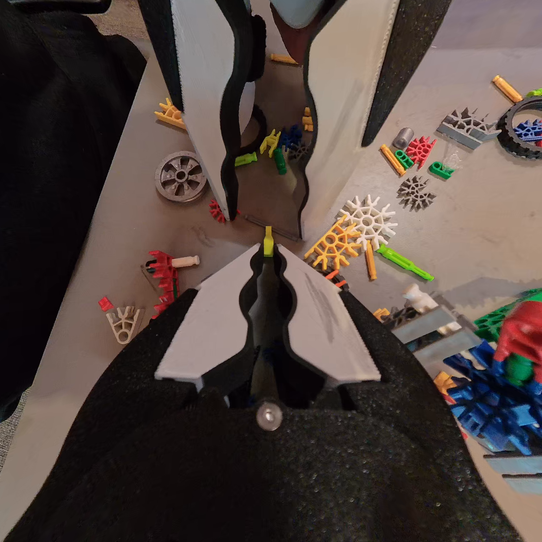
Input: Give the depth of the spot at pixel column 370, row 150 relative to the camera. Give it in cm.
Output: about 16.2 cm
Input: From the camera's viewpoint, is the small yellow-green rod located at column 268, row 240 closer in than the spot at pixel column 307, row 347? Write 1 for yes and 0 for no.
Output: 0
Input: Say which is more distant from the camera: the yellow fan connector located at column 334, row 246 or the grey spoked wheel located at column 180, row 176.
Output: the grey spoked wheel
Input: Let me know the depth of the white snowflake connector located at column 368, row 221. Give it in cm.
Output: about 15.3 cm
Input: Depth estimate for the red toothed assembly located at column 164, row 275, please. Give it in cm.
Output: about 13.9 cm
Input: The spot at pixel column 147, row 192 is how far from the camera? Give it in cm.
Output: about 16.9 cm
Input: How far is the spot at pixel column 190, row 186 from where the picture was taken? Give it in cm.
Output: about 16.7 cm
